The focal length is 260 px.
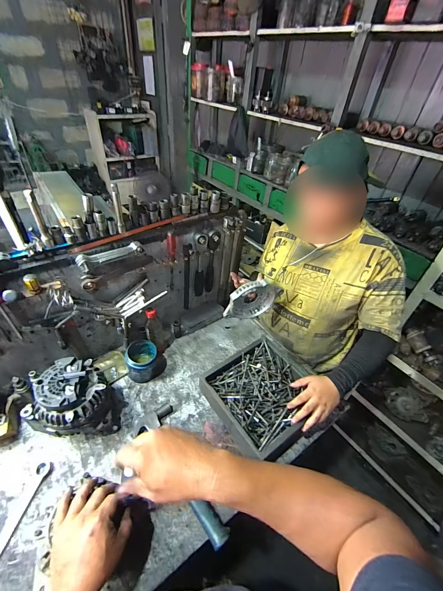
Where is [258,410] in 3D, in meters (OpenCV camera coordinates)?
(0.099, 0.305, 0.704)

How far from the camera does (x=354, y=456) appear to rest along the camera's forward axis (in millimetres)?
1489

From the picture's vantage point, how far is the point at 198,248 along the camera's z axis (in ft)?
2.686

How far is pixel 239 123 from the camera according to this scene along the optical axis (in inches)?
62.81

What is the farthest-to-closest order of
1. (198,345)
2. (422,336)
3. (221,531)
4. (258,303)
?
(422,336) → (198,345) → (258,303) → (221,531)

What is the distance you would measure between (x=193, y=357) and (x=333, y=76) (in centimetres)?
155.4

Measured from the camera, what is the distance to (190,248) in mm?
796

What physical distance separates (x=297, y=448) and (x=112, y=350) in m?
0.642

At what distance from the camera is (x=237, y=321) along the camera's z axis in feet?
3.402

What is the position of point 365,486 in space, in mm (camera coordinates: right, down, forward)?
(779, 1036, 1435)

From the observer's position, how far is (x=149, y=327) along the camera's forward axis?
818 millimetres

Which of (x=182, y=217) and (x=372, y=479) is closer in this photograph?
(x=182, y=217)

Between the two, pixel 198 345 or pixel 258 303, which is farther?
pixel 198 345

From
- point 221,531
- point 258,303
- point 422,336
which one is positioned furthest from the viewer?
point 422,336

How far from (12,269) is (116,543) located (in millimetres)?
558

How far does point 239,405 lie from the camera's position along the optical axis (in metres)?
0.698

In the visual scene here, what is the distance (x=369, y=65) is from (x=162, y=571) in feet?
6.180

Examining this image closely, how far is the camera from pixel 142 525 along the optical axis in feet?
1.882

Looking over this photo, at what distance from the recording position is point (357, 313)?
0.809 m

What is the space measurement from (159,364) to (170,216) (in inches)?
18.47

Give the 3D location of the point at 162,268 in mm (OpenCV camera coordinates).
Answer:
(-184, -83, 818)

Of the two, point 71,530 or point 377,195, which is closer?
point 71,530

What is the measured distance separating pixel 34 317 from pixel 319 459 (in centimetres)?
173.5
